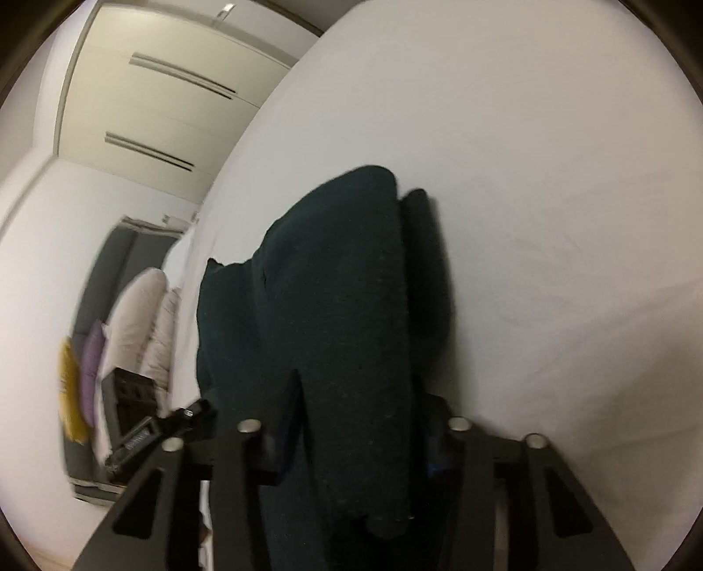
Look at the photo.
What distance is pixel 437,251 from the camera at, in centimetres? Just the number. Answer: 10.9
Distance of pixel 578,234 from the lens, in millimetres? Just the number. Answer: 64
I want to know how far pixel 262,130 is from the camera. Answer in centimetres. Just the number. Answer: 59.8
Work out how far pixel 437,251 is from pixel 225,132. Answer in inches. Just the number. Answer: 93.4
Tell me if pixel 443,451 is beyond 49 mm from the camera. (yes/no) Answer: yes
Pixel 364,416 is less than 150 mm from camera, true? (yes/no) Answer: yes
